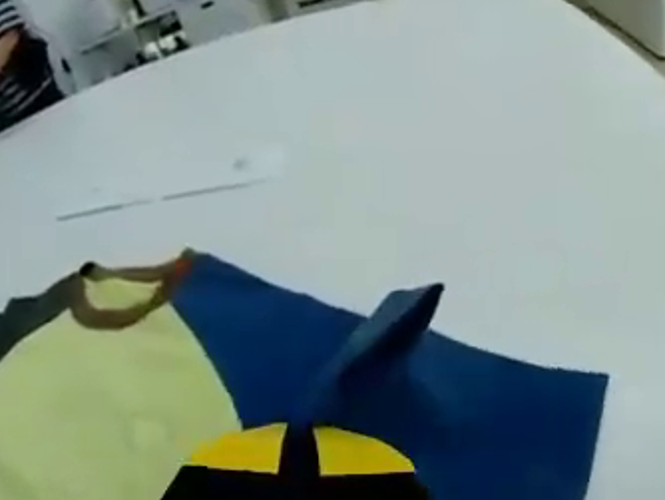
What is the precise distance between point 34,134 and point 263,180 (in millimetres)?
787

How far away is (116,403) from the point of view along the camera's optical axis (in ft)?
0.760

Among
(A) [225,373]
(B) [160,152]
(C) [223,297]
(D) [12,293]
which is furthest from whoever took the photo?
(B) [160,152]

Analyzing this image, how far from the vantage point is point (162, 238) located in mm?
351

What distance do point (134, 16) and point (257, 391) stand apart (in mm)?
2539

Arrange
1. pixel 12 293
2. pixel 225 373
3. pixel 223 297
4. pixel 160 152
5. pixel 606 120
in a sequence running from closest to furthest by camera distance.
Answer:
pixel 225 373 < pixel 223 297 < pixel 606 120 < pixel 12 293 < pixel 160 152

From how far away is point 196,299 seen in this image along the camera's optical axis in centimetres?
28.0

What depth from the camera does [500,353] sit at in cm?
20.7

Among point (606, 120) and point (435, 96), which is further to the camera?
point (435, 96)

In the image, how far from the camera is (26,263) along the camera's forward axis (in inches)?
15.29

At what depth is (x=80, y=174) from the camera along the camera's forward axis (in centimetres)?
51.2

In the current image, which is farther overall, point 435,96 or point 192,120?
point 192,120

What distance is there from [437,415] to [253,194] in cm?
24.6

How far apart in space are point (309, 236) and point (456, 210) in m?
0.107

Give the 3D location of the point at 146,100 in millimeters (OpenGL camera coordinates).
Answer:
(-324, 262, -655)

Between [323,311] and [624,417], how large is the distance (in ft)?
0.599

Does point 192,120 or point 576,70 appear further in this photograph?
point 192,120

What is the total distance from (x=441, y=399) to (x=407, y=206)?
150 mm

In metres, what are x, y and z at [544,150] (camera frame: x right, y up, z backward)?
(0.174, 0.078, -0.306)

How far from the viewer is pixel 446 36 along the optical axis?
1.667ft

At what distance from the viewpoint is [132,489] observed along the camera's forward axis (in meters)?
0.188

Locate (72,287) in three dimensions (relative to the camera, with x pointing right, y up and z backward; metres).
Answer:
(-0.232, -0.037, -0.327)

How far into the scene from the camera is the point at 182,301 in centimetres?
28.1
